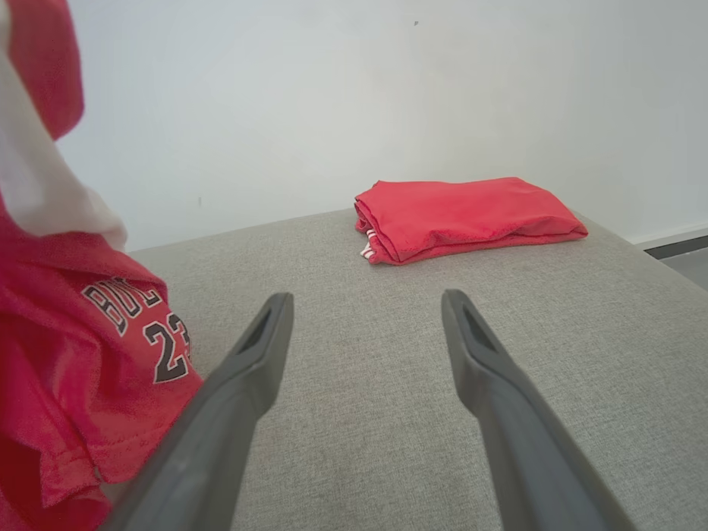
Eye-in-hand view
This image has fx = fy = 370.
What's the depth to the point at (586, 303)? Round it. 27 centimetres
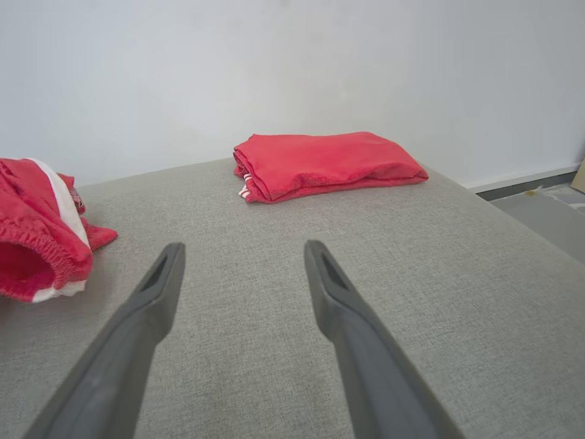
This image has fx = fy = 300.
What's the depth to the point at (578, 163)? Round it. 95 centimetres
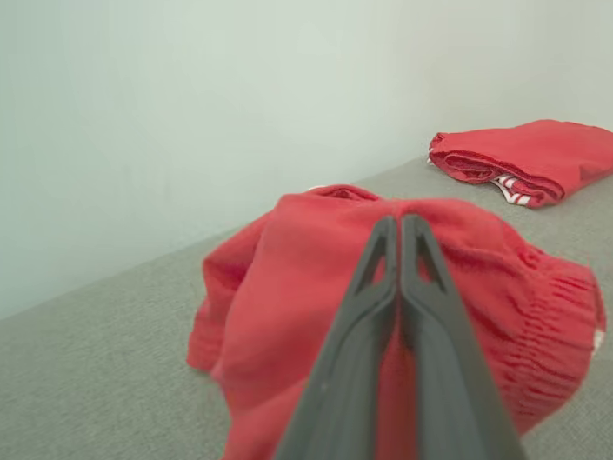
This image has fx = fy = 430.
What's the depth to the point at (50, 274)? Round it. 52 centimetres
